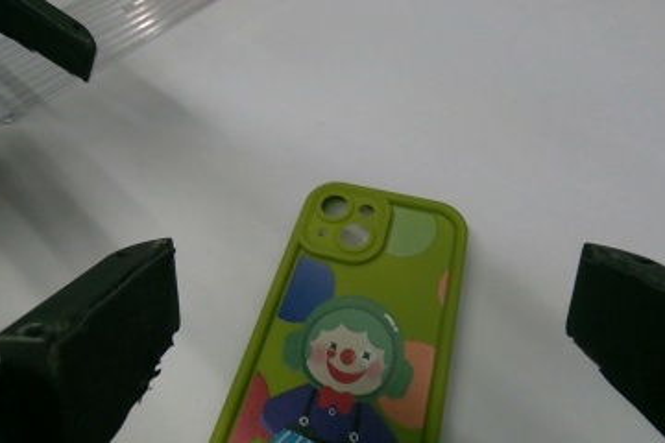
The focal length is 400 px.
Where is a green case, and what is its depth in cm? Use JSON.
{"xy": [342, 375], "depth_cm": 14.8}
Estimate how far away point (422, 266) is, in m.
0.169
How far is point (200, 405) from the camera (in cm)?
15.6
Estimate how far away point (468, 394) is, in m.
0.151
